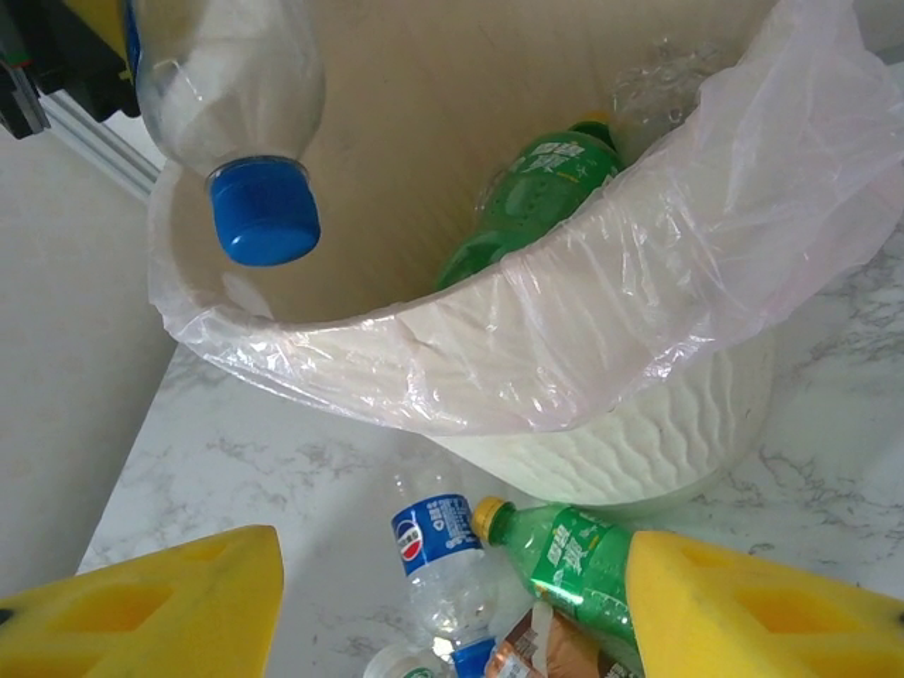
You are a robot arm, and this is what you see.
> Which of the green bottle at (x=567, y=554) or the blue cap at (x=264, y=208) leaves more empty space between itself and the top of the image?
the green bottle
> With two side-by-side cameras at this spot, which would have the smaller pixel offset between views: the green bottle at (x=567, y=554) or the blue cap at (x=264, y=208)?
the green bottle
> Quick one: tapping the blue cap at (x=264, y=208) to move it nearer the green bottle at (x=567, y=554). right or left side, as seen in the image?
left
> Suppose the image is rotated so its right edge becomes the top edge. Would the blue cap at (x=264, y=208) be above or below the green bottle at (x=567, y=554)?
below
> Turn the image upside down: which of the blue cap at (x=264, y=208) or the green bottle at (x=567, y=554) would now appear lower?
the blue cap
